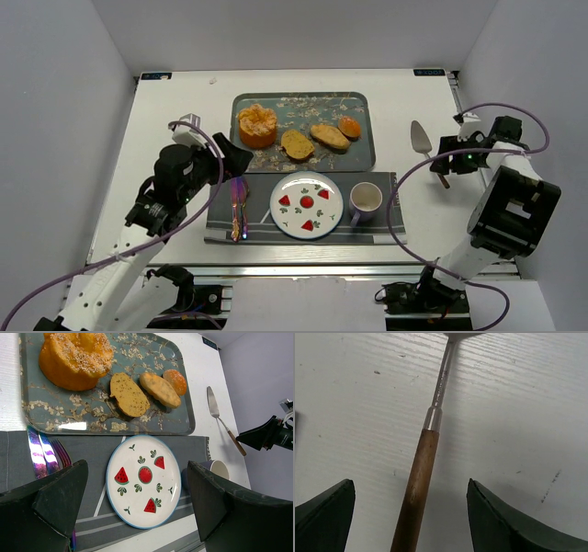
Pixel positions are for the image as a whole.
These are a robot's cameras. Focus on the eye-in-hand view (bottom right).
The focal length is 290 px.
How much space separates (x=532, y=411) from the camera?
0.620 feet

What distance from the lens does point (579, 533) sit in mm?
196

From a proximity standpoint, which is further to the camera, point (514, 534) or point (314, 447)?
point (314, 447)

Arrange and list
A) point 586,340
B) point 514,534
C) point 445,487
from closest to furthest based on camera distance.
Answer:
1. point 514,534
2. point 586,340
3. point 445,487

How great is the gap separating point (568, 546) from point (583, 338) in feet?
0.49

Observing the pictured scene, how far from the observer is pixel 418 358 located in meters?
0.20

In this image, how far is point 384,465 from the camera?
211 mm

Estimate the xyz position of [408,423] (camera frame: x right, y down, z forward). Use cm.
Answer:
(-2.4, -1.3, 20.3)

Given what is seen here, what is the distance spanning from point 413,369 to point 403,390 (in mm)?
16

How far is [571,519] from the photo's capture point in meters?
0.20

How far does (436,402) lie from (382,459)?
0.191ft

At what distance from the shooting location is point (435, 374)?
0.20m

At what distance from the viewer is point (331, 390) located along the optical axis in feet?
0.68

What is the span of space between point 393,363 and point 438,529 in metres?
0.12

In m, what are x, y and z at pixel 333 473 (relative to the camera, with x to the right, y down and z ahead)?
(-0.085, 0.024, 0.217)

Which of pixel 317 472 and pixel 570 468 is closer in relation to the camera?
pixel 570 468

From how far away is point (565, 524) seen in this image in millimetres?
197

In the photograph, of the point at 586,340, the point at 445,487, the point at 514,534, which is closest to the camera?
the point at 514,534

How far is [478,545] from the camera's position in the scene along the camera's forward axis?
0.12 metres

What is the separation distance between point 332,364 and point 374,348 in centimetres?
3.4

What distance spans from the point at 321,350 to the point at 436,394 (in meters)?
0.09

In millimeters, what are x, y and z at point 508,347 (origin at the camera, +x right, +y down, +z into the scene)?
(42, -60, 186)

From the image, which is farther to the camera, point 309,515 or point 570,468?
point 570,468
